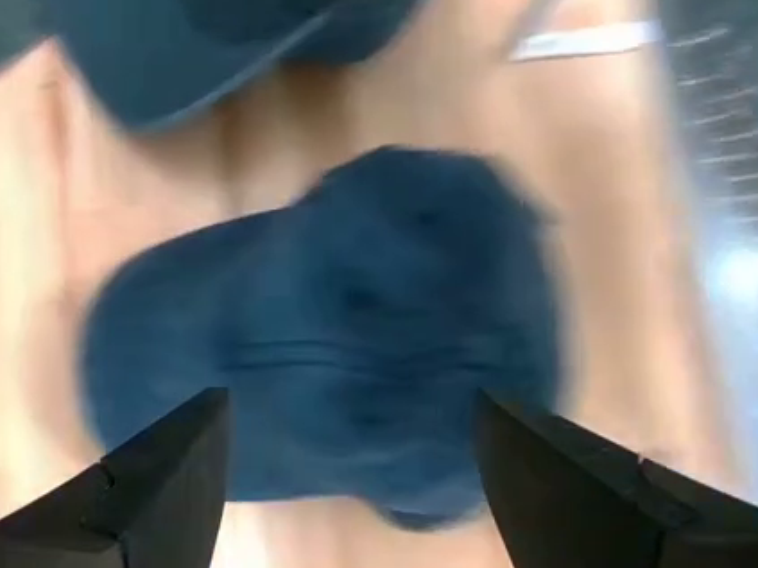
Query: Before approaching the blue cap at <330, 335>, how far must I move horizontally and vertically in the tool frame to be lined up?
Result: Right by 0.2 centimetres and down by 5.7 centimetres
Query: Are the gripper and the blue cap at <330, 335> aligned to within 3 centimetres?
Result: No
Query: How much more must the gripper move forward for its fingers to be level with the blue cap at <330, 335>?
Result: 16.8 centimetres
